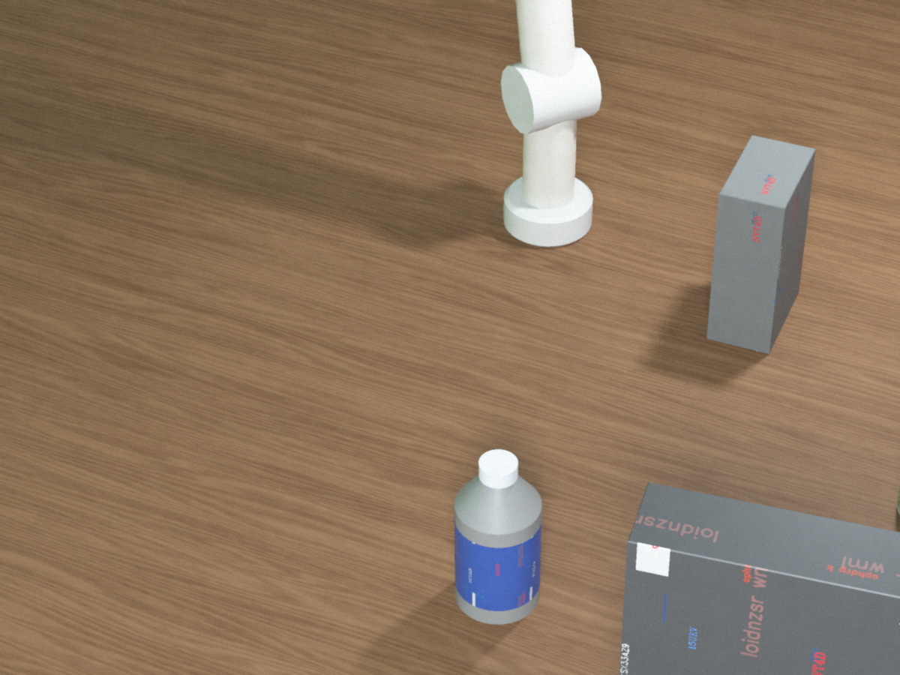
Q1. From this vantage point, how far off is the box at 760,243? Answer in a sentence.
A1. The distance between the lens and the box at 760,243 is 1.90 metres.

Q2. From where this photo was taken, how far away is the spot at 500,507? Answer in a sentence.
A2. The z-distance from the camera to the spot at 500,507 is 1.65 metres.

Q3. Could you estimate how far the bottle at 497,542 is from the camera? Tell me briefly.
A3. The depth of the bottle at 497,542 is 1.65 metres.

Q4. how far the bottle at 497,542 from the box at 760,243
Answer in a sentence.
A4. Measured point to point, the bottle at 497,542 and the box at 760,243 are 0.42 metres apart.

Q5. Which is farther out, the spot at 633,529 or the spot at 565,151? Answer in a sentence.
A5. Of the spot at 633,529 and the spot at 565,151, the one farther from the camera is the spot at 565,151.

